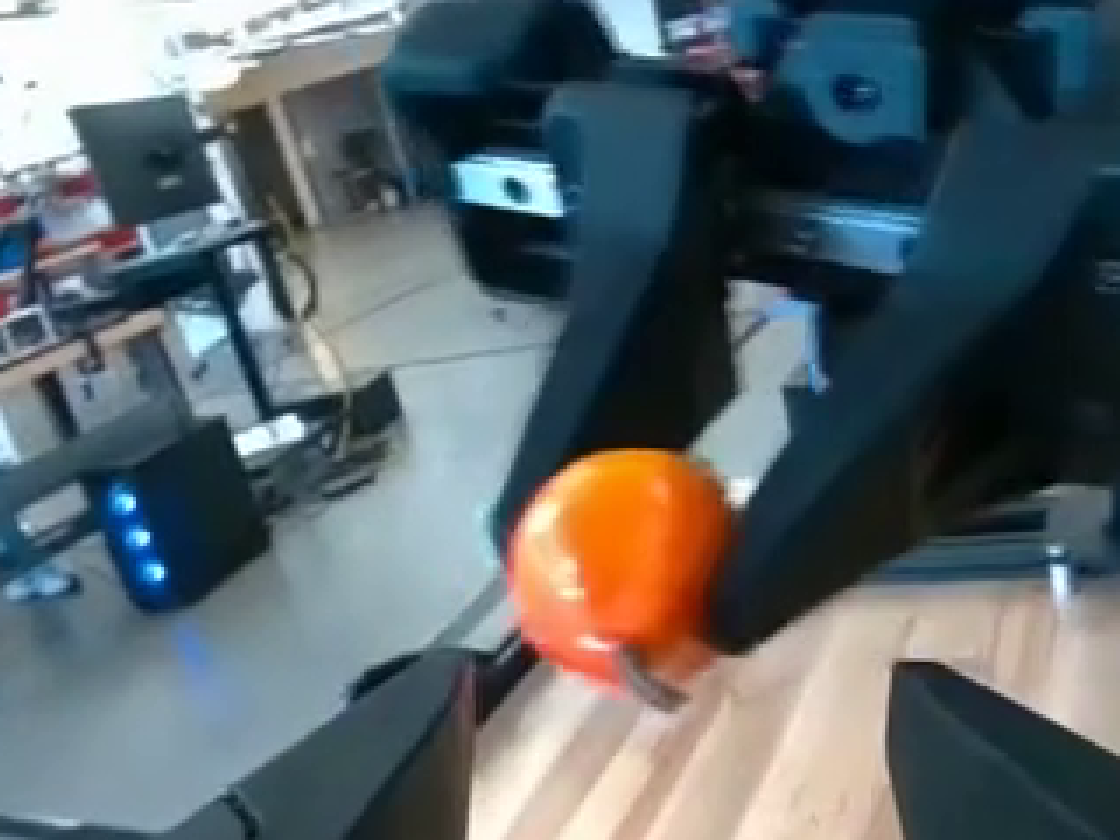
**Question:** Say the depth of the small orange fruit at x=628, y=523. Reply in plain English.
**Answer:** Roughly 0.130 m from the viewpoint.

**Question:** For my lab report, what is the width of the small orange fruit at x=628, y=523? Reply in plain English.
**Answer:** 0.024 m

